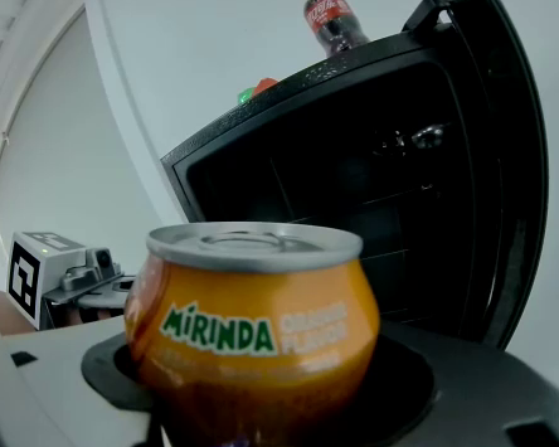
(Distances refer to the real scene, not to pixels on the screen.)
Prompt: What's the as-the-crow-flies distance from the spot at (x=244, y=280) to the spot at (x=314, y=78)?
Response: About 19 centimetres.

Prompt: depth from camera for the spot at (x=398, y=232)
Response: About 48 centimetres.

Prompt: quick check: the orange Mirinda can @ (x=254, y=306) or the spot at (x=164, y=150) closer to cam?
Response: The orange Mirinda can @ (x=254, y=306).

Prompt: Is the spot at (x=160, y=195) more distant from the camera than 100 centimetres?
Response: Nope.

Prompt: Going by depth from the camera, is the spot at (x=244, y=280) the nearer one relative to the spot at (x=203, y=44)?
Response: Yep.

